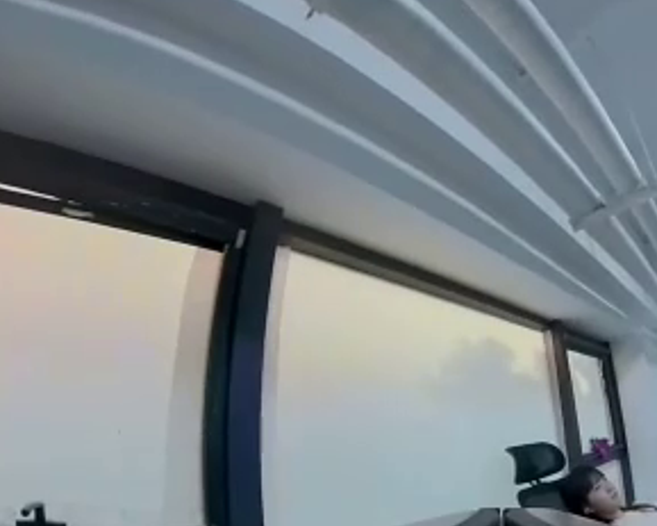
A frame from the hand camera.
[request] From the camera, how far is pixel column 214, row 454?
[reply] 75.8 cm
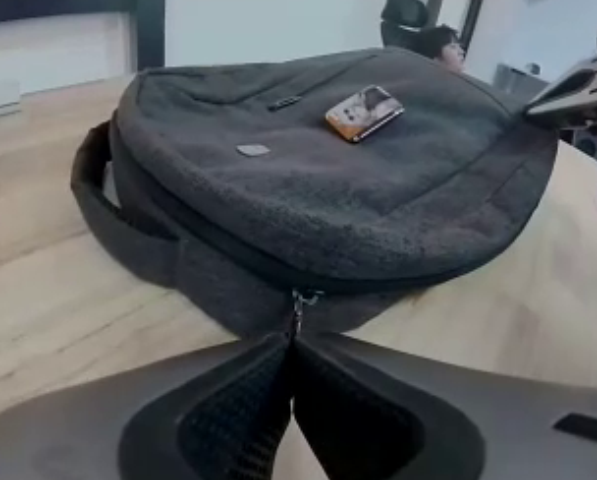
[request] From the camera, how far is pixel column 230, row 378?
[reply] 7.9 cm
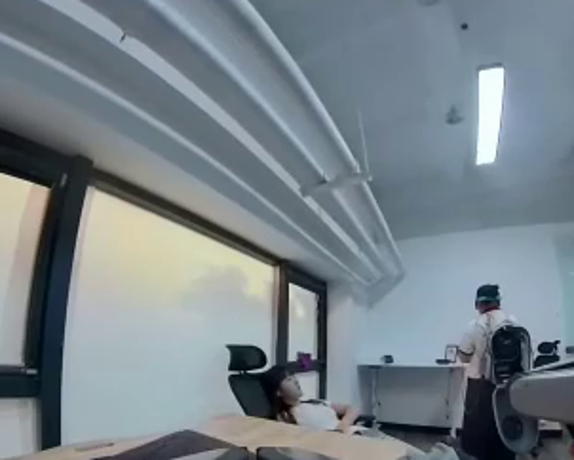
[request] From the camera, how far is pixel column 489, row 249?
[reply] 318.8 cm
